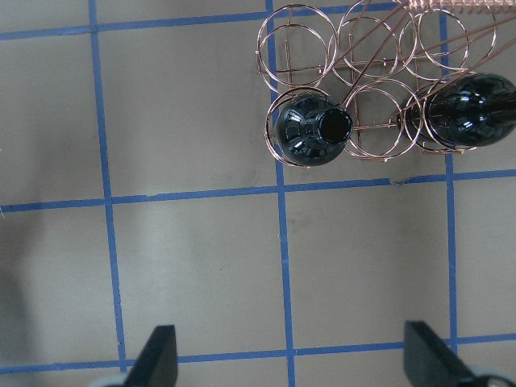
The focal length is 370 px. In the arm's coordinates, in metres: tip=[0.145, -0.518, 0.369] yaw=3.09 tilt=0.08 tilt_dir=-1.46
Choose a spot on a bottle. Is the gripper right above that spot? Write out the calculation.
Bottle: pixel (314, 126)
Where the gripper would land: (272, 231)
Error right in the image ~ 0.028 m
Error up in the image ~ 0.106 m
Image right, in the arm's axes = (cos(yaw), sin(yaw)) = (cos(3.09), sin(3.09)) = (-0.999, 0.052)
Image up, in the arm's axes = (-sin(yaw), cos(yaw)) = (-0.052, -0.999)
Move = error right * image right + error up * image up = 0.028 * (-0.999, 0.052) + 0.106 * (-0.052, -0.999) = (-0.033, -0.104) m
New position = tip + move = (0.145, -0.518) + (-0.033, -0.104) = (0.112, -0.622) m
Distance to move = sqrt((-0.033)**2 + (-0.104)**2) = 0.109 m
Lined up (within 0.02 m)? 0.109 >= 0.02, so no
